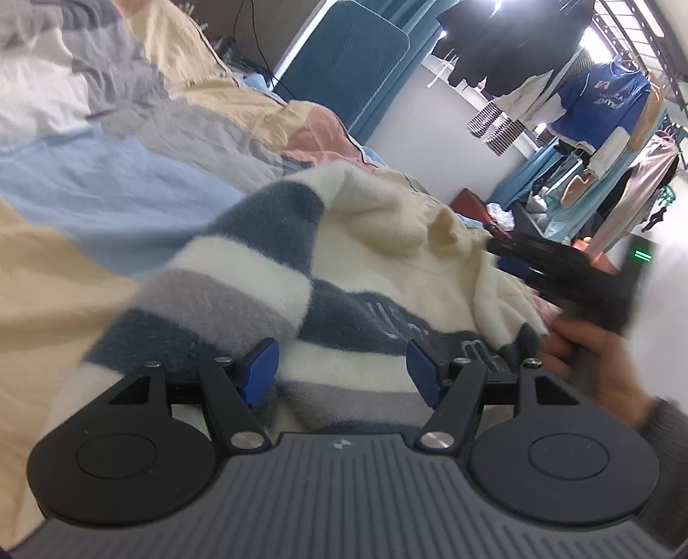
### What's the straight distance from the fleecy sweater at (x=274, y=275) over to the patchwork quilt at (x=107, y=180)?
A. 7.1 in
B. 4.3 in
A. 7.1 in

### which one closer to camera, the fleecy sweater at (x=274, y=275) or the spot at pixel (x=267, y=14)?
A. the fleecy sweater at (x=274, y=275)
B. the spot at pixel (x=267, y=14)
A. the fleecy sweater at (x=274, y=275)

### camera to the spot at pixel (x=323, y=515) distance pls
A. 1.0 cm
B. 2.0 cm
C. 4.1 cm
C. 4.1 cm

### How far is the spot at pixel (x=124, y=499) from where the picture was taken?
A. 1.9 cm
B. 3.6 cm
B. 3.6 cm

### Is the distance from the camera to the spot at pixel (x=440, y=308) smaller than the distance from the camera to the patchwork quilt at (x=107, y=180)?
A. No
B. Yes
A. No

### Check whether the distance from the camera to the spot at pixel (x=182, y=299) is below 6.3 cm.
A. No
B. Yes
A. No

